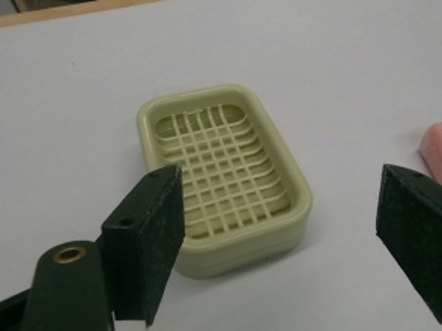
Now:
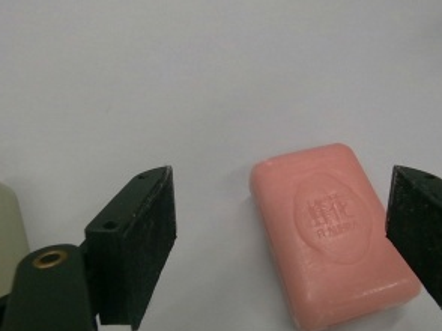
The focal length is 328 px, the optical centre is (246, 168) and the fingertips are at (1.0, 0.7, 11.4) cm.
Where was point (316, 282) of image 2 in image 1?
out of view
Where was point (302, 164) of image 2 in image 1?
out of view
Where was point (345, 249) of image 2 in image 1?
out of view
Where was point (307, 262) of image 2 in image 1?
out of view
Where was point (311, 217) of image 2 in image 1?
out of view
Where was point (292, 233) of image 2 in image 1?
out of view
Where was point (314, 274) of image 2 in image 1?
out of view
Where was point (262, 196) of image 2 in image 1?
out of view
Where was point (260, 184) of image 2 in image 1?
[441, 135]
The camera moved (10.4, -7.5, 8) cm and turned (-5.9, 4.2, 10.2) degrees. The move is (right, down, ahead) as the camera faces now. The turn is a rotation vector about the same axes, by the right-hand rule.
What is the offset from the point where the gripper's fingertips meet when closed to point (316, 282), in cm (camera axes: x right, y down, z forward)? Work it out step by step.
Match in image 1: out of view, so can't triangulate
Depth ≈ 12.4 cm
Right of the camera = (x - centre x) × depth / focal length = (316 - 246) × 12.4 / 328 = 2.6 cm
Down from the camera = (y - centre y) × depth / focal length = (282 - 168) × 12.4 / 328 = 4.3 cm
Offset = (right, down, depth) - fingertips = (2.6, 4.3, 12.4) - (1.0, 0.7, 11.4) = (1.6, 3.6, 1.0) cm
Would the fingertips close on that exact spot? no
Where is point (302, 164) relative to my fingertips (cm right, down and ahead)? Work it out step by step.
Match in image 1: out of view, so can't triangulate
Depth ≈ 15.2 cm
Right of the camera = (x - centre x) × depth / focal length = (302 - 246) × 15.2 / 328 = 2.6 cm
Down from the camera = (y - centre y) × depth / focal length = (164 - 168) × 15.2 / 328 = -0.2 cm
Offset = (right, down, depth) - fingertips = (2.6, -0.2, 15.2) - (1.0, 0.7, 11.4) = (1.6, -0.9, 3.8) cm
Would the fingertips close on that exact spot? no
